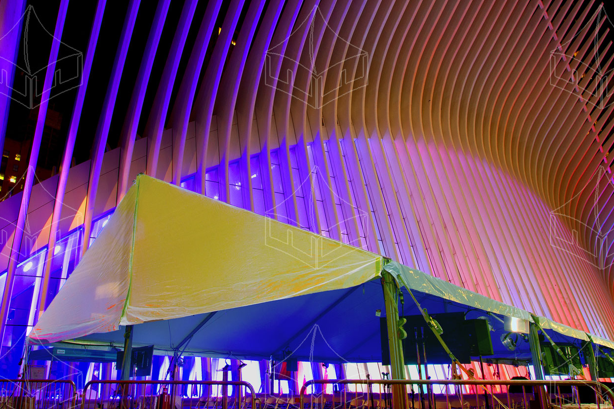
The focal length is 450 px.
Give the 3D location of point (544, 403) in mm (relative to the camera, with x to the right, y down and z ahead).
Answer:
(2235, 1871, 4106)

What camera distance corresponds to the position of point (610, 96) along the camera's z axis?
27.1 meters

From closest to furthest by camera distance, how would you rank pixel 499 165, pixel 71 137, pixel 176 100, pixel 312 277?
pixel 312 277 → pixel 71 137 → pixel 176 100 → pixel 499 165

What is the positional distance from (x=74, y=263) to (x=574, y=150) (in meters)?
29.2

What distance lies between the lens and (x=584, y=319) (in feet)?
79.5

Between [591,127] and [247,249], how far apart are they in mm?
29225

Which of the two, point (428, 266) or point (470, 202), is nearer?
point (428, 266)

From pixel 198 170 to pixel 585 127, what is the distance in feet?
81.8

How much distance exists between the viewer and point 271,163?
56.8ft

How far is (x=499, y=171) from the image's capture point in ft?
84.7

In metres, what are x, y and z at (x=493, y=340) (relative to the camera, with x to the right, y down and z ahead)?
(4.69, 3.42, 11.02)

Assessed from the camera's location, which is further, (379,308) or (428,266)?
(428,266)

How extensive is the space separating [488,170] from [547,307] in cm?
792

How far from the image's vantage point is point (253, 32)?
13.9m

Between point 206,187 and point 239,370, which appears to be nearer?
point 239,370

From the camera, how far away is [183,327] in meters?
8.10

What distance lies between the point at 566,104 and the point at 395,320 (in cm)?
2681

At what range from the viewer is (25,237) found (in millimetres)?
12320

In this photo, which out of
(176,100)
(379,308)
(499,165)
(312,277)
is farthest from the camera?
(499,165)

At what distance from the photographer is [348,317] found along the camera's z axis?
27.6 feet

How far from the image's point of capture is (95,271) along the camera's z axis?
6398 millimetres

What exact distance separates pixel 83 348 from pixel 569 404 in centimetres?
822

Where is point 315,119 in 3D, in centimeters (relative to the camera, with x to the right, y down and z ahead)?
(36, -359, 1898)
